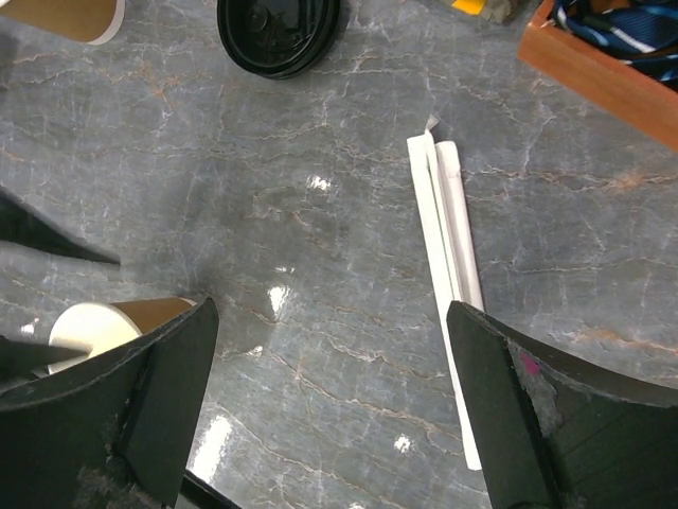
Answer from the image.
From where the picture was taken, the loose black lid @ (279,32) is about 0.305 m away.
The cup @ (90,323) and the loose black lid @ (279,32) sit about 0.246 m from each other.
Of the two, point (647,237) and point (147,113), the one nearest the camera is point (647,237).
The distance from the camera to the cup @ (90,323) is 0.275 m.
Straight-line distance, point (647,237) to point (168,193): 0.359 m.
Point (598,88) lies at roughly 0.241 m from the camera.
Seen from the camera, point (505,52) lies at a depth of 0.274 m.
